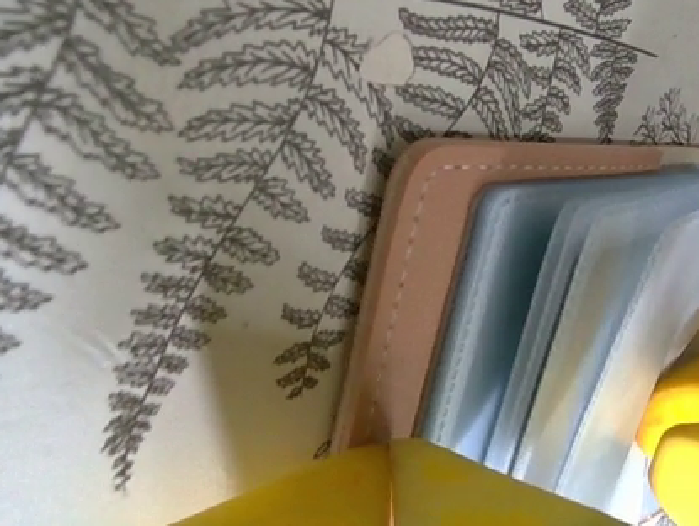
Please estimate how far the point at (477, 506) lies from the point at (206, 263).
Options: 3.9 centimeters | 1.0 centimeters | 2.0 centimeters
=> 3.9 centimeters
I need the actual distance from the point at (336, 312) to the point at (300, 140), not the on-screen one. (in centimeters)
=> 2.4 centimeters
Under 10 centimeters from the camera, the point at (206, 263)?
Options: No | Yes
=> Yes
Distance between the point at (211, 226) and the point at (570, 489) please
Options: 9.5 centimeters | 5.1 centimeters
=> 9.5 centimeters
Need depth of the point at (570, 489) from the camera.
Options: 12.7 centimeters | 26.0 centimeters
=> 12.7 centimeters
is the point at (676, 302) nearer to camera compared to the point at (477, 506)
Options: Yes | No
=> No
